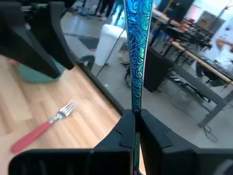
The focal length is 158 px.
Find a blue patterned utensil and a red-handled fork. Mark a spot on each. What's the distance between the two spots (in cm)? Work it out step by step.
Blue patterned utensil: at (138, 53), depth ≈ 8.6 cm
Red-handled fork: at (42, 129), depth ≈ 37.1 cm
Offset in the image plane ≈ 23.2 cm
Depth offset = 37.1 − 8.6 = 28.5 cm
Total distance = √(offset in the image plane² + depth offset²) = √(23.2² + 28.5²) = 36.7 cm
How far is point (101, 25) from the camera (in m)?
4.485
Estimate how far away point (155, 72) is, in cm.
256.6
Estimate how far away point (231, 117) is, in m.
3.475
